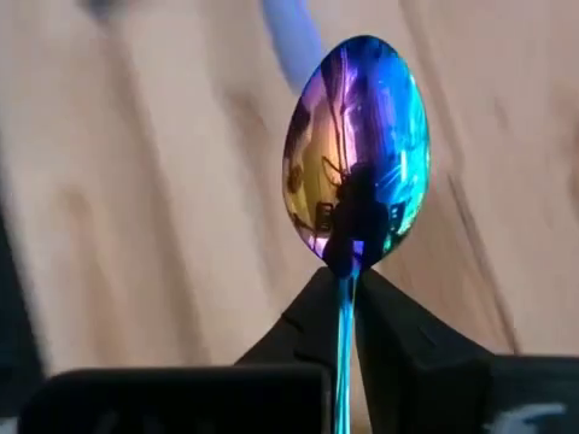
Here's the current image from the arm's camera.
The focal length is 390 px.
Question: Depth to the surface at (274, 63), please.
Answer: Its depth is about 7.0 inches.

Question: Is the camera more than 10 inches away from the surface at (469, 212)?
Answer: no

Question: The surface at (389, 203) or the surface at (281, 115): which one is nearer the camera?
Answer: Closer: the surface at (389, 203)

Question: How far off is the surface at (522, 98) from whoever took this picture?
Answer: Depth: 5.8 inches.

Question: how far behind the surface at (481, 78), depth-wise, is the surface at (211, 361)?
Answer: 1.4 inches.

